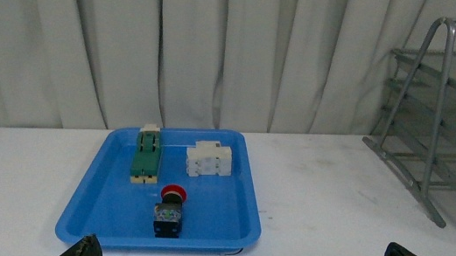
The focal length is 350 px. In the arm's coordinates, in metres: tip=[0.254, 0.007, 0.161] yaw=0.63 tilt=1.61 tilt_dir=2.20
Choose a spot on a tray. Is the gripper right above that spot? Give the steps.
Tray: at (101, 223)
Spot straight below the gripper: below the image
Offset right in the image ≈ -0.152 m
Offset up in the image ≈ 0.328 m
Image right, in the arm's axes = (cos(yaw), sin(yaw)) = (cos(0.63), sin(0.63)) = (0.808, 0.589)
Image up, in the arm's axes = (-sin(yaw), cos(yaw)) = (-0.589, 0.808)
Move = offset right · image right + offset up · image up = -0.152 · (0.808, 0.589) + 0.328 · (-0.589, 0.808) = (-0.316, 0.175) m
Target = tip + move = (0.254, 0.007) + (-0.316, 0.175) = (-0.062, 0.182) m
Length of the move = √((-0.316)² + 0.175²) = 0.361 m
Lined up (within 0.02 m)? 0.361 ≥ 0.02, so no
